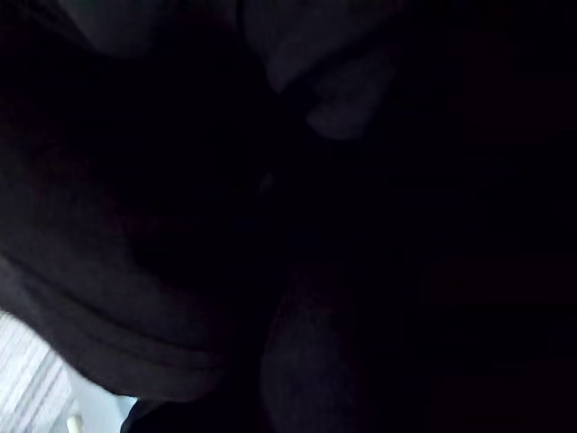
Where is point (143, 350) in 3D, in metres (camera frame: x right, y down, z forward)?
(-0.035, 0.029, 0.063)

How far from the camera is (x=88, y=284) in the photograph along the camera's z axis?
0.061m

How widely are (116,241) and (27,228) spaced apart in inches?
0.67

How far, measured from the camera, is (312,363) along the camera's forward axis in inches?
2.33

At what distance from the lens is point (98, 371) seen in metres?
0.065

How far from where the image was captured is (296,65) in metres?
0.062

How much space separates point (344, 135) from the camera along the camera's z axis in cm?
6.6

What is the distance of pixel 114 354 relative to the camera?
0.207 feet

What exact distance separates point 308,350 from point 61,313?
0.056m

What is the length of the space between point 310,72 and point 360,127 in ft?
0.054

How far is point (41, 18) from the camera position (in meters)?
0.063

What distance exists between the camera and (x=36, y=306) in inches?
2.42

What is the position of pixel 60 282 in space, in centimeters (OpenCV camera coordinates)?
(-5.1, 1.2, 6.0)

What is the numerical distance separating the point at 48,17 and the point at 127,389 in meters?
0.091

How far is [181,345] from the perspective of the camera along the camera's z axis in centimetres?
6.4

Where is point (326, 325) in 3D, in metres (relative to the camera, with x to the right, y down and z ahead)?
(0.007, 0.022, 0.061)
